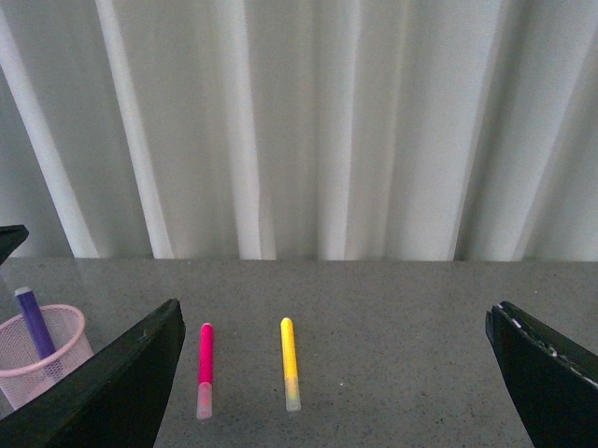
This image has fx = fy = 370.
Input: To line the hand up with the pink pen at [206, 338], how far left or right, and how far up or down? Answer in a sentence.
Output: Move 5in left and 11in down.
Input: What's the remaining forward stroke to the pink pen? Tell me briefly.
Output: Around 10in to go.
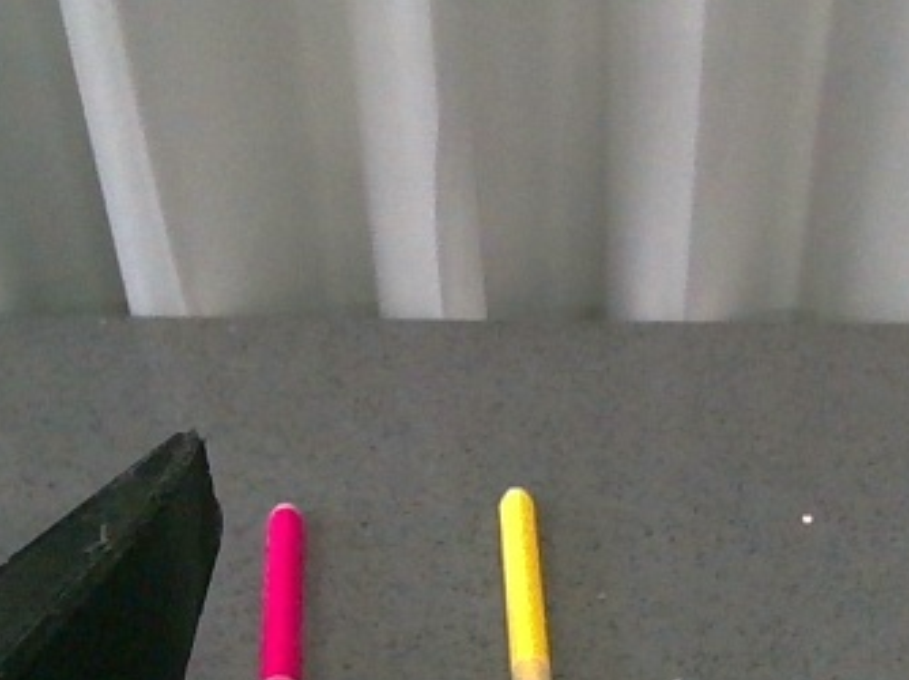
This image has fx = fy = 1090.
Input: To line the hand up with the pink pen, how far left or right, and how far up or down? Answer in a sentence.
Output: Move 5in left and 11in down.
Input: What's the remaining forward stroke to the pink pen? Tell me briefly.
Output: Around 10in to go.
